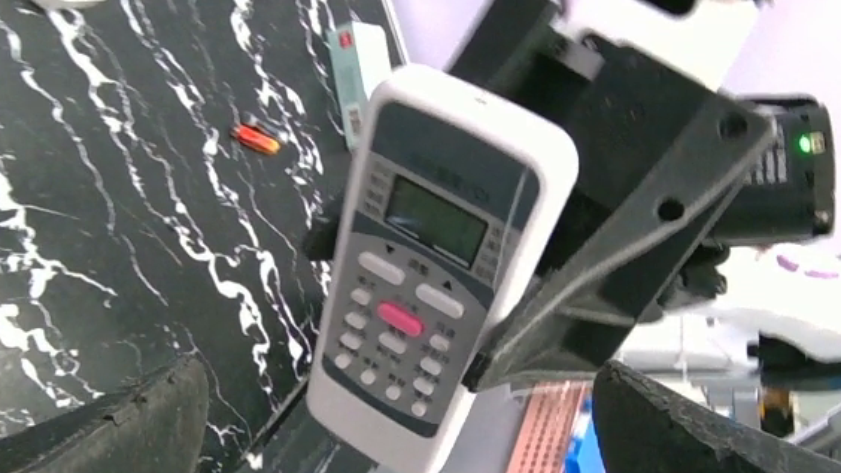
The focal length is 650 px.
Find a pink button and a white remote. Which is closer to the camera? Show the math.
Pink button: at (394, 317), depth ≈ 18.0 cm
White remote: at (464, 164), depth ≈ 15.1 cm
Compare the depths: 15.1 < 18.0
Closer to the camera: white remote
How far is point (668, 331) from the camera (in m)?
0.55
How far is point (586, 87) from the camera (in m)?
0.22
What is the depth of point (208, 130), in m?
0.47
